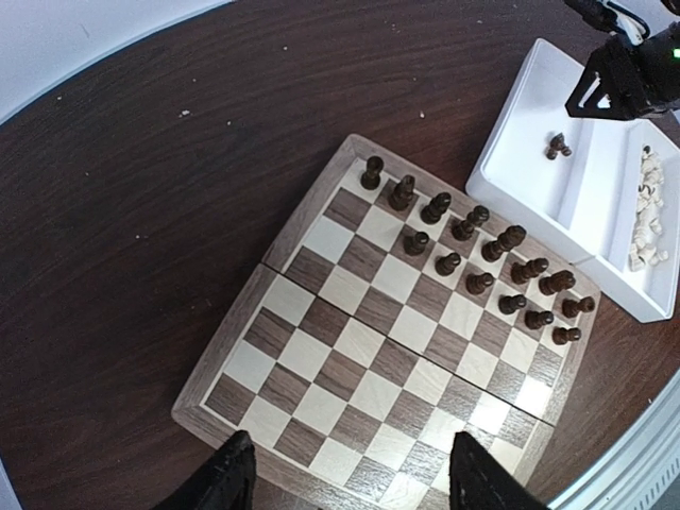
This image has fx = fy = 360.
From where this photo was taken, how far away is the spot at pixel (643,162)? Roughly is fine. Roughly 36 cm from the viewpoint.
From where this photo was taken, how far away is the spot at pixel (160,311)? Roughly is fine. Roughly 28 cm from the viewpoint.
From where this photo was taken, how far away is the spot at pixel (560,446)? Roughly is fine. Roughly 28 cm from the viewpoint.
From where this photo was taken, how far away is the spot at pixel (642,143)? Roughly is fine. Roughly 36 cm from the viewpoint.
